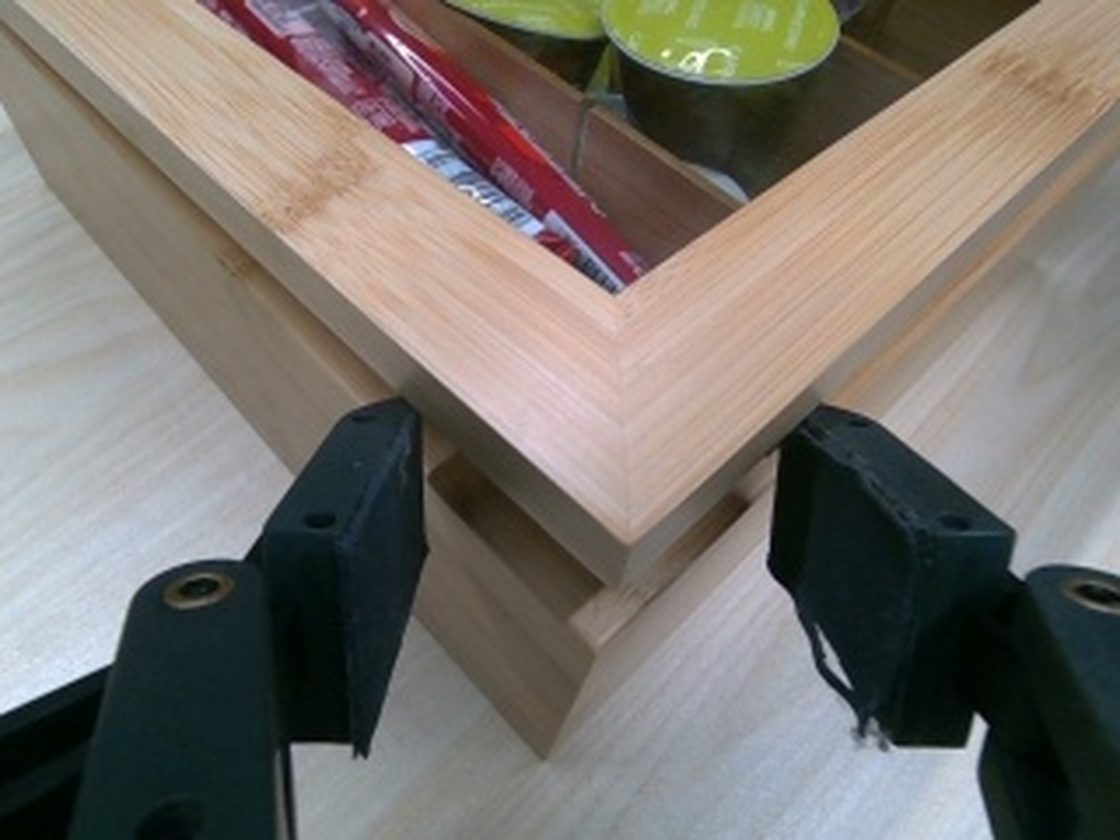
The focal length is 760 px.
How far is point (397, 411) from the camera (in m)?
0.091
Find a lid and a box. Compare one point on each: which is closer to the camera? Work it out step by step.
Lid: pixel (733, 43), depth ~ 16.4 cm
Box: pixel (341, 285), depth ~ 9.0 cm
Depths: 9.0 < 16.4
Closer: box
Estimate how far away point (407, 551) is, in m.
0.086
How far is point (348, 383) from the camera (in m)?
0.102
